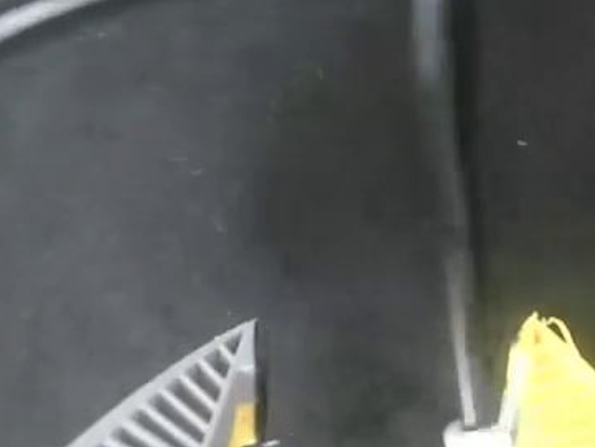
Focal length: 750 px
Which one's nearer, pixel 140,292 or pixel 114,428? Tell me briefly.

pixel 114,428

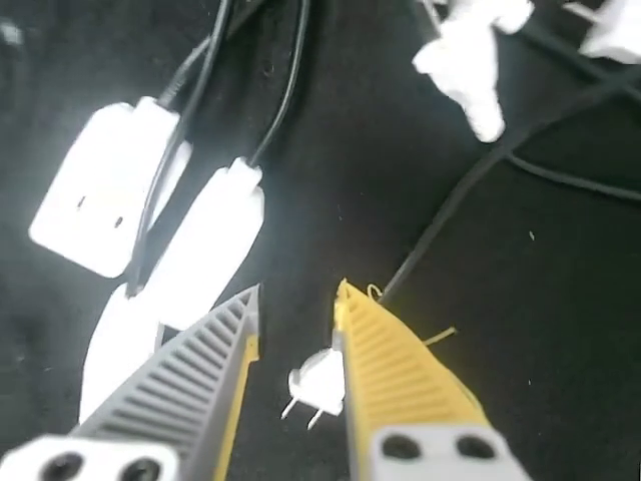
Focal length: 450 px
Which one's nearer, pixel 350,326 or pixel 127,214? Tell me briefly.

pixel 350,326

